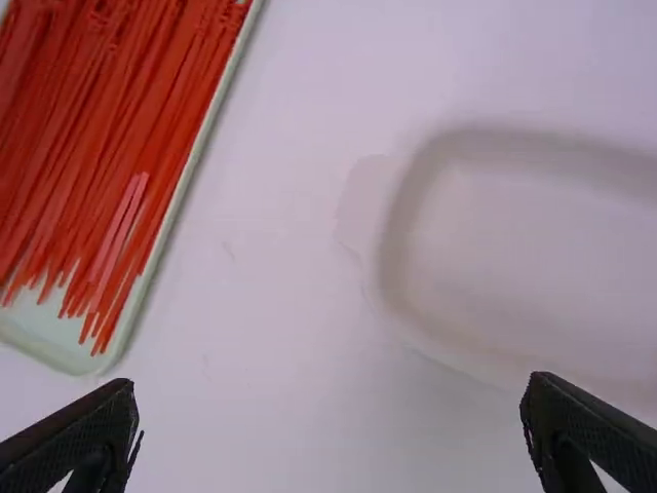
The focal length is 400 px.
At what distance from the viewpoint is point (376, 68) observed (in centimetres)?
29.4

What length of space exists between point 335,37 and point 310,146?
91 millimetres

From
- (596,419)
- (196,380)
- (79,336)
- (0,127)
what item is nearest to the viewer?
(596,419)

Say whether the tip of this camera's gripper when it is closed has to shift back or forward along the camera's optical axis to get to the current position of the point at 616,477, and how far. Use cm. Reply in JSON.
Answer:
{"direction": "back", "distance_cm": 2.9}

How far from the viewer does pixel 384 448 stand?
240 millimetres

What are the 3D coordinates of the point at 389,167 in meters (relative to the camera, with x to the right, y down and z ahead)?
(0.034, -0.048, 0.232)

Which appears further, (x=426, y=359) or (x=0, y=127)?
(x=0, y=127)

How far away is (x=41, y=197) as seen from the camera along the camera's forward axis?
0.330 m

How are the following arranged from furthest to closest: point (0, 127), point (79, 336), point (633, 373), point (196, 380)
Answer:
point (0, 127)
point (79, 336)
point (196, 380)
point (633, 373)

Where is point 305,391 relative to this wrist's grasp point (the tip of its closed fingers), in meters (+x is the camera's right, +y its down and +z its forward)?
(-0.016, 0.055, 0.163)

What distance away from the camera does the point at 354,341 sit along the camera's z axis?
10.14 inches

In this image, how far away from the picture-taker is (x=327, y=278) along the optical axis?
10.61 inches

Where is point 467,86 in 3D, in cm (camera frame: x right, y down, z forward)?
(9.5, -11.3, 27.6)

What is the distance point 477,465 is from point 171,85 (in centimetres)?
34.6

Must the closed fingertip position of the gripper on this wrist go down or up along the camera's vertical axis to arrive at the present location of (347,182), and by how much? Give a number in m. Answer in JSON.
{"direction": "up", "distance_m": 0.075}

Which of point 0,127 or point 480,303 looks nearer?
point 480,303

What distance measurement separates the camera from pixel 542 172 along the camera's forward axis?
24.6 centimetres

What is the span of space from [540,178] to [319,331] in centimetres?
16.9

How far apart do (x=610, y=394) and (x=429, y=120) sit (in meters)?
0.196

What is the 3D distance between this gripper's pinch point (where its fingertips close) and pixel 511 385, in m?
0.140

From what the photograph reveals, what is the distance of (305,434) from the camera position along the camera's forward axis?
0.827ft

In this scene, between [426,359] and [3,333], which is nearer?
[426,359]

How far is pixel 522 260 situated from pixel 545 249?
1.5 cm

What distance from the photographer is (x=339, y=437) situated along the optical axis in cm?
24.8

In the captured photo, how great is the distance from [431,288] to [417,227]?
0.040 meters

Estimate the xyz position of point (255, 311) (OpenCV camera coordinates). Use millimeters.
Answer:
(-51, 41, 276)

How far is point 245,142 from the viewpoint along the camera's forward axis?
1.002 ft
